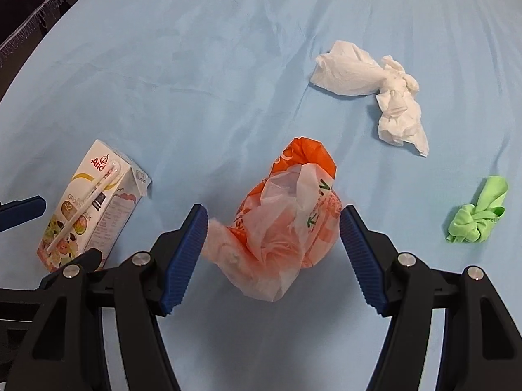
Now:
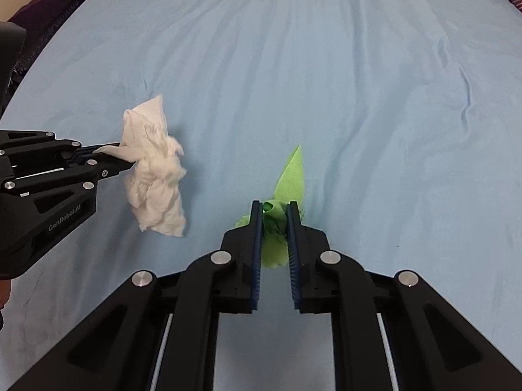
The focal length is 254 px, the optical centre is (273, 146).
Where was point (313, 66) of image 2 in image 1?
[470, 71]
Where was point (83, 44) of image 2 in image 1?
out of view
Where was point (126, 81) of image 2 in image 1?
[270, 16]
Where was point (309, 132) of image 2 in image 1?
[476, 131]
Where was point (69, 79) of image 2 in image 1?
out of view
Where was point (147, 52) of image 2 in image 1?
out of view
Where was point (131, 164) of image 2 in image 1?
moved
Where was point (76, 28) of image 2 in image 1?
out of view
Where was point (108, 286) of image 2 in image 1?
hidden
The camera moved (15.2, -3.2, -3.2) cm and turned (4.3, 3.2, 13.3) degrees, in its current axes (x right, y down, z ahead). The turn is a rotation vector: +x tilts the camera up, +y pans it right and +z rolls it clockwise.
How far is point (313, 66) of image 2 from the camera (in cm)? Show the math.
Match in image 1: (470, 71)
Lens distortion: too large to triangulate
Depth by eye: about 27.9 cm
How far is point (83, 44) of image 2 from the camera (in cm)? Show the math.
Match in image 1: out of view, so can't triangulate
Depth by eye: about 38.4 cm
